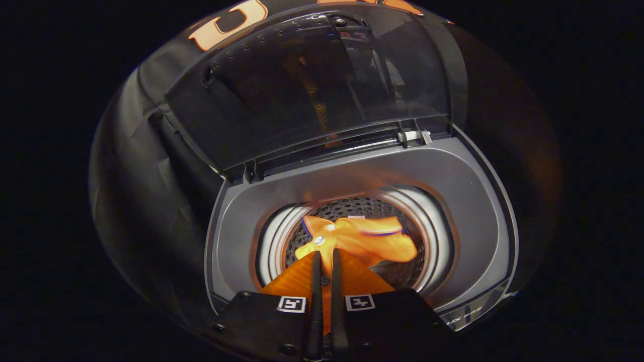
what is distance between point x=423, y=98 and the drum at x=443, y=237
About 199 mm.
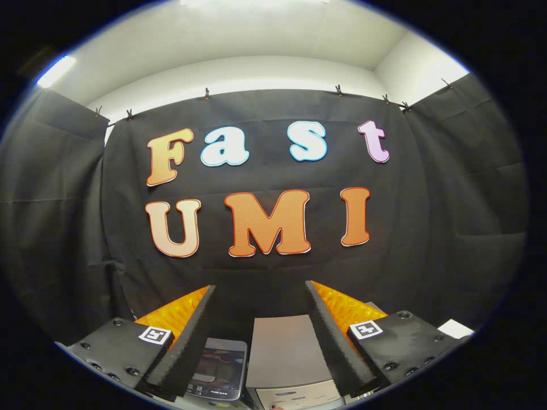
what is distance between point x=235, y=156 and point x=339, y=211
About 564 mm.
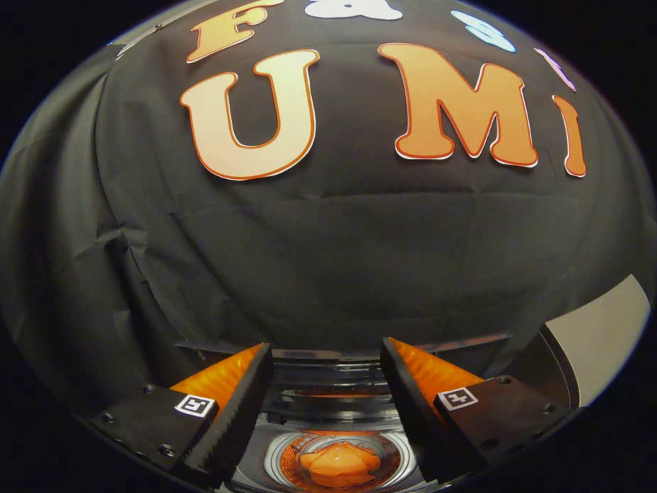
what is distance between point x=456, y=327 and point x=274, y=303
About 544 mm.
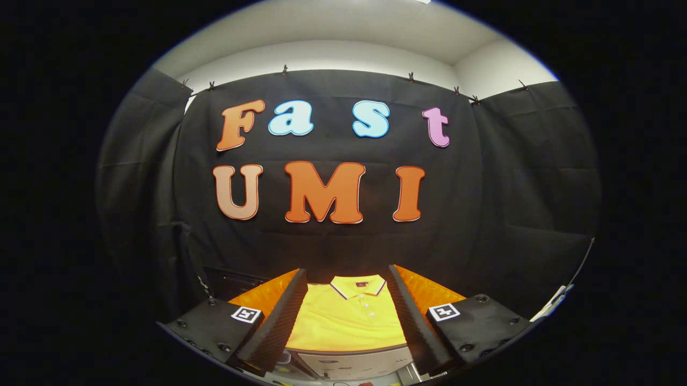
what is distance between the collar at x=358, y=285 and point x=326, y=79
About 1164 mm.
